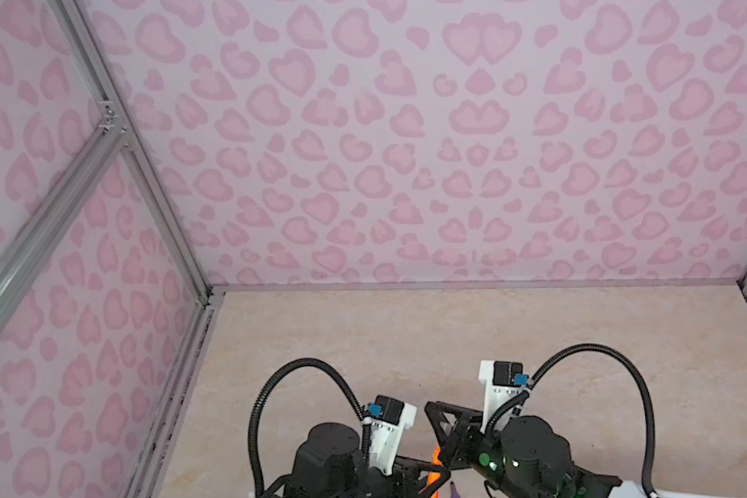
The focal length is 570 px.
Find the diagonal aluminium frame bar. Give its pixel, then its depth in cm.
(104, 139), 89.4 cm
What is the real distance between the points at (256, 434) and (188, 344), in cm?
68.6
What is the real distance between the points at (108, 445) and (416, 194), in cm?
69.1
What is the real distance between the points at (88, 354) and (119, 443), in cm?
17.6
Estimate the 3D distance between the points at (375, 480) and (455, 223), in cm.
62.1
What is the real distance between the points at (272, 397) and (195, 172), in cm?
64.5
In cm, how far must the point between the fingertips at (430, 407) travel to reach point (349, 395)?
13.5
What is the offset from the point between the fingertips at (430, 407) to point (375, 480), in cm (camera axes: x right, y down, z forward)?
-6.3, 7.6, -9.7
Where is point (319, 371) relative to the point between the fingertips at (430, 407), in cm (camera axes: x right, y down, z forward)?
-12.4, -5.7, -12.1
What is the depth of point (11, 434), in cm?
74.5
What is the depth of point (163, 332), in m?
1.140
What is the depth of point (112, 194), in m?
0.961
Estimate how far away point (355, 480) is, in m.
0.672
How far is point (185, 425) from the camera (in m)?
1.029
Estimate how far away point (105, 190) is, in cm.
94.5
